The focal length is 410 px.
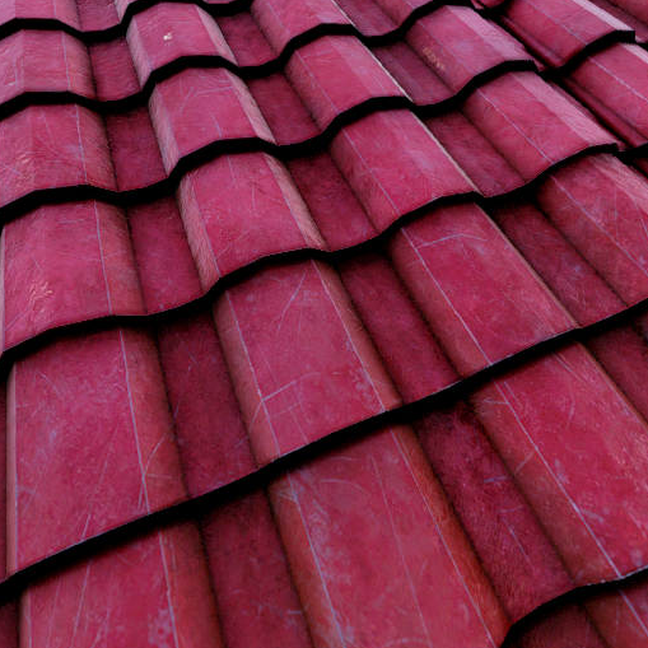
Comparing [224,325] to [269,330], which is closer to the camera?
[269,330]

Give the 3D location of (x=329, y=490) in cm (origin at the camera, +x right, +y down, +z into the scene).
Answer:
(2, 36, 91)

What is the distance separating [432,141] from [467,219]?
34 cm

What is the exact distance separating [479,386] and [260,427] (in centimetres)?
56

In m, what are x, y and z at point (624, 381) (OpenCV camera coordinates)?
(0.81, 0.15, 1.05)

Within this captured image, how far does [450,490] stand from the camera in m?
0.96

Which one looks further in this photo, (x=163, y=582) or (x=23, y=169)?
(x=23, y=169)

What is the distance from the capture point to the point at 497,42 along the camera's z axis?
1.52 metres

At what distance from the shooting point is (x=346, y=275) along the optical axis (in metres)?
1.24

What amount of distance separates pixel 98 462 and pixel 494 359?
0.95m

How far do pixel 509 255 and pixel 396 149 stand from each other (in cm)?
50

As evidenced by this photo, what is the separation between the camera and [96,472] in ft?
3.06

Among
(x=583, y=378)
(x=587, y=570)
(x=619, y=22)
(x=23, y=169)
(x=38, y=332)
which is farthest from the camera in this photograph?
(x=619, y=22)

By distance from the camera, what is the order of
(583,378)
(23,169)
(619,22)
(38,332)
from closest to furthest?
1. (583,378)
2. (38,332)
3. (23,169)
4. (619,22)

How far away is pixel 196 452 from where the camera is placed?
3.36 ft

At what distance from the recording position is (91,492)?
911mm

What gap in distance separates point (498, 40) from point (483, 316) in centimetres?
124

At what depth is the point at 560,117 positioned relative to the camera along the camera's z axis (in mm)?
1320

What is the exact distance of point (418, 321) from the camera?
1143mm

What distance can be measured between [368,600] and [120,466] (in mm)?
596

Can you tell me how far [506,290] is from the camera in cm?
106

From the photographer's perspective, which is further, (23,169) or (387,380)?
(23,169)

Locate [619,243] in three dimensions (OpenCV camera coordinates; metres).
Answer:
(0.87, -0.24, 1.13)
